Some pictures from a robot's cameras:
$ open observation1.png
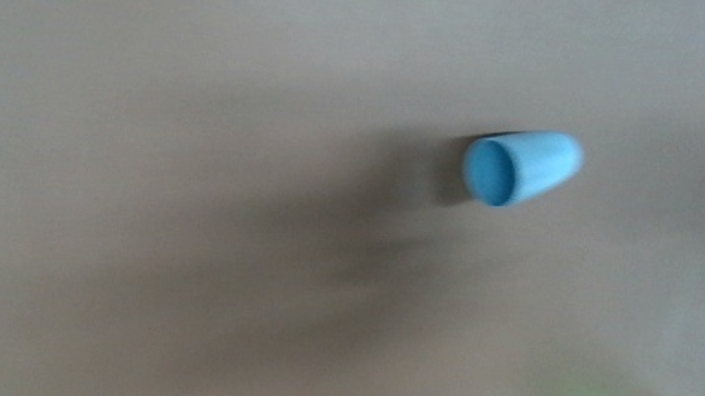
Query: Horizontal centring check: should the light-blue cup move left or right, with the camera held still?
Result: left
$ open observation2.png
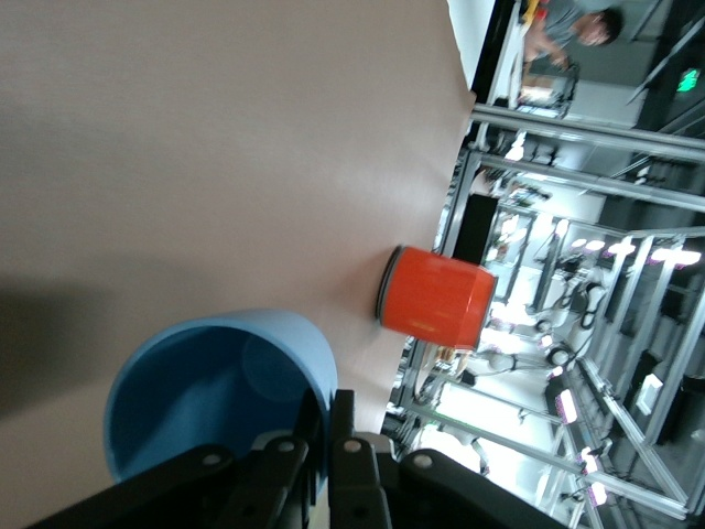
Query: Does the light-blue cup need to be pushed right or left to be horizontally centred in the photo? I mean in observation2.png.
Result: right
